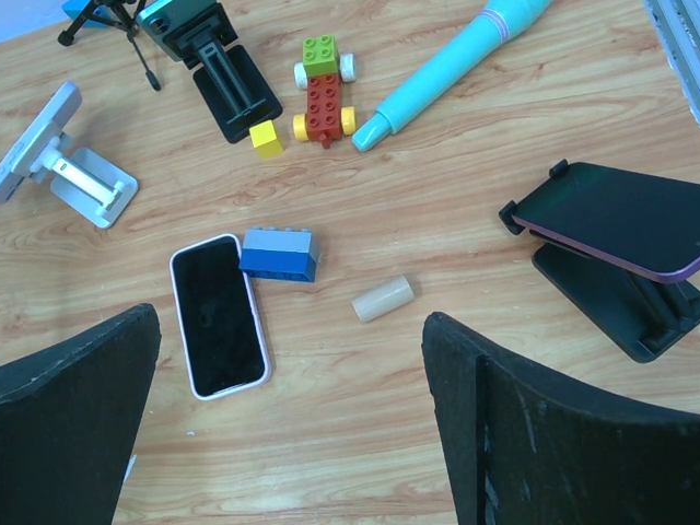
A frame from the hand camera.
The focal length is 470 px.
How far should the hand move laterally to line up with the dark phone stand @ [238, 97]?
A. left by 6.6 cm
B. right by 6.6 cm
A

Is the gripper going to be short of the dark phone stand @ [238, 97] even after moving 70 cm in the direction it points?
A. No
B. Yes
A

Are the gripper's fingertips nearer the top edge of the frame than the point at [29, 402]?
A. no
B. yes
B

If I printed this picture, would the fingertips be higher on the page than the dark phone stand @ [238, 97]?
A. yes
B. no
B

